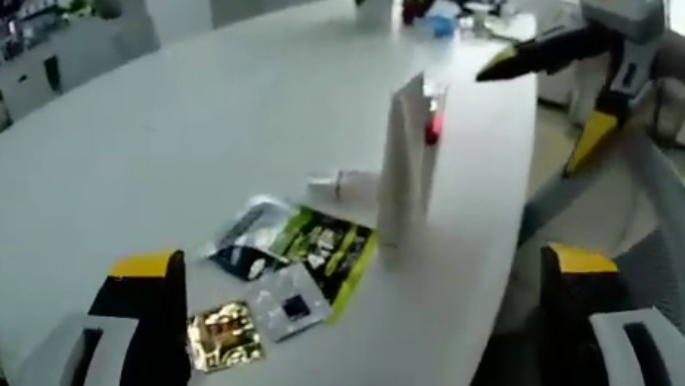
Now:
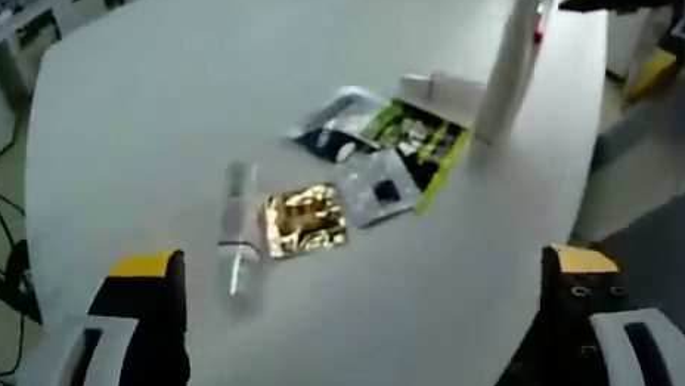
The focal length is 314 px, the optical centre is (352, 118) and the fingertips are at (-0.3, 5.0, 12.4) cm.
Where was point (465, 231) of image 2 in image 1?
[378, 336]
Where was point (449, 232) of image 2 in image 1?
[361, 340]
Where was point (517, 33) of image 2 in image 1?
[400, 144]
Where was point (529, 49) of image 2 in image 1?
[420, 155]
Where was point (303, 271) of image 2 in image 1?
[227, 385]
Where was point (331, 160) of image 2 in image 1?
[243, 277]
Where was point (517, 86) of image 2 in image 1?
[408, 196]
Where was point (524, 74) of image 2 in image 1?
[416, 181]
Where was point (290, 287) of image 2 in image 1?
out of view
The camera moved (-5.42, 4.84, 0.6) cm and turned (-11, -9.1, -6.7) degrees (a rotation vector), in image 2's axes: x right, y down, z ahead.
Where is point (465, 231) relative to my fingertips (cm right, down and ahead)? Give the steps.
In image 1: (378, 336)
Lens distortion: too large to triangulate
Depth ~ 23.5 cm
Right of the camera ~ 9.4 cm
Down from the camera ~ 9.3 cm
Offset = (right, down, depth) - fingertips = (9.4, 9.3, 23.5) - (-0.3, 5.0, 12.4) = (9.7, 4.3, 11.1) cm
Would the fingertips close on that exact spot? no
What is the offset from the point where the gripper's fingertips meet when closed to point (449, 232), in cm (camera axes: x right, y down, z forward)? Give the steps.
In image 1: (361, 340)
Lens distortion: too large to triangulate
Depth ~ 23.5 cm
Right of the camera ~ 7.9 cm
Down from the camera ~ 9.3 cm
Offset = (right, down, depth) - fingertips = (7.9, 9.3, 23.5) - (-0.3, 5.0, 12.4) = (8.2, 4.3, 11.1) cm
Would the fingertips close on that exact spot? no
